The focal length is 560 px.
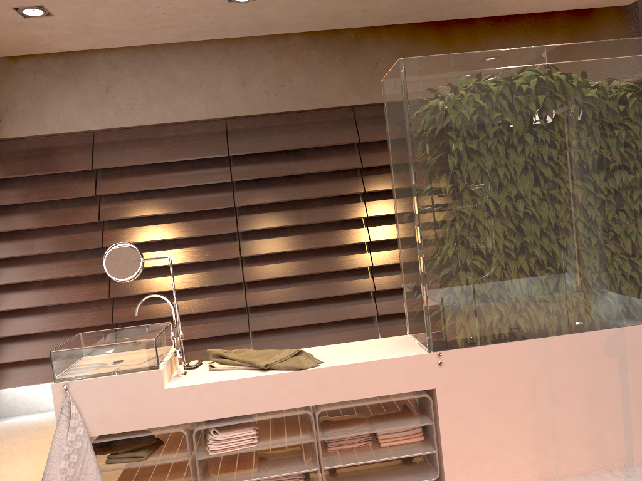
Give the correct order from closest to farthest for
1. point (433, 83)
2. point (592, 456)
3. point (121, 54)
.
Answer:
point (433, 83)
point (592, 456)
point (121, 54)

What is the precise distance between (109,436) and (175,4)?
7.70ft

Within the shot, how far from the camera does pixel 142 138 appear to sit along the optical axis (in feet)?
13.6

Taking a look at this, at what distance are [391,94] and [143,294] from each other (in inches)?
101

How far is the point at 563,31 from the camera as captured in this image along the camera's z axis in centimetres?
436

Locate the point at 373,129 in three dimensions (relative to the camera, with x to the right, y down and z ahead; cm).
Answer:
(40, -84, 423)

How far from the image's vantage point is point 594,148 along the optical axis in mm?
2305

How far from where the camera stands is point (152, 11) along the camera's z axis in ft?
10.7

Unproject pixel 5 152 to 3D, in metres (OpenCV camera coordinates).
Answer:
(-2.30, -0.64, 4.05)

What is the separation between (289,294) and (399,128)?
216cm

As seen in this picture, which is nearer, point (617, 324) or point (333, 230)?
point (617, 324)

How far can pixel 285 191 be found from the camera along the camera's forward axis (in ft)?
13.7

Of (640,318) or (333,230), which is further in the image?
(333,230)

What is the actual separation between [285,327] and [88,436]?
215 cm

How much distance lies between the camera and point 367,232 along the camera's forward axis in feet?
14.0

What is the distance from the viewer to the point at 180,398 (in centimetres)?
221

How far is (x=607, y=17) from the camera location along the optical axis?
438cm

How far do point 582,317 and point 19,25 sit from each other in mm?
3394

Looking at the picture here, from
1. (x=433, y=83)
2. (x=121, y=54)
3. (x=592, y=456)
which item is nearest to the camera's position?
(x=433, y=83)

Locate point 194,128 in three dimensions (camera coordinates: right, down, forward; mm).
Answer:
(-957, -844, 4193)

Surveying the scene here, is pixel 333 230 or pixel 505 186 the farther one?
pixel 333 230

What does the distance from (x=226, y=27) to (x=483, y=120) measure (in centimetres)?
211

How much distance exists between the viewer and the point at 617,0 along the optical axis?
13.1ft
